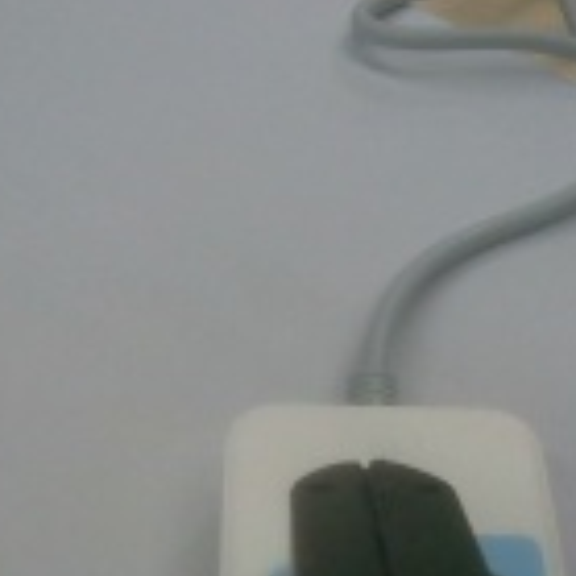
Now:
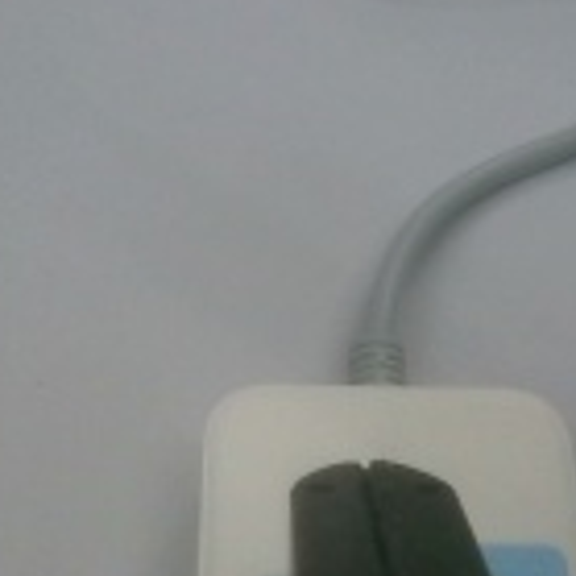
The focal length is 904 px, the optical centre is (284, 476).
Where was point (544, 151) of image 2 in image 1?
[515, 220]
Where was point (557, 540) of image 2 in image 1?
[536, 549]
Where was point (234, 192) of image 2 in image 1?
[240, 252]
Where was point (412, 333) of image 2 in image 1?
[401, 373]
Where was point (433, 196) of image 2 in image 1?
[418, 256]
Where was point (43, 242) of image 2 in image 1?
[70, 292]
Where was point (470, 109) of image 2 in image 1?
[448, 186]
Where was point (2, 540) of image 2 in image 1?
[31, 549]
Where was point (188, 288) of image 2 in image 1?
[200, 332]
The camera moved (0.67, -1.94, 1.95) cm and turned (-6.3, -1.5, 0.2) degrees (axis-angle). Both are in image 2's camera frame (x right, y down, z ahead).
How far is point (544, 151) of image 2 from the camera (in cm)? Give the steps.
Match in image 1: (515, 220)
Lens distortion: small
Corrected for the turn = (515, 220) rotated by (6.3, 1.5, -0.2) degrees = (549, 105)
Parallax in y = 105 - 151 = -46 px
Pixels from centre = 105 - 476 = -371 px
Depth = (focal length × move down - pixels from centre × move ahead) / parallax = (904 × (-1.94) - (-371) × 1.95) / (-46) = (-1753.76 - (-723.45)) / (-46) = -1030.31 / (-46) = 22.4 cm
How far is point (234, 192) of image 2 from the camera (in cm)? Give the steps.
Match in image 1: (240, 252)
Lens distortion: small
Corrected for the turn = (240, 252) rotated by (6.3, 1.5, -0.2) degrees = (262, 143)
Parallax in y = 143 - 192 = -49 px
Pixels from centre = 143 - 476 = -333 px
Depth = (focal length × move down - pixels from centre × move ahead) / parallax = (904 × (-1.94) - (-333) × 1.95) / (-49) = (-1753.76 - (-649.35)) / (-49) = -1104.41 / (-49) = 22.5 cm
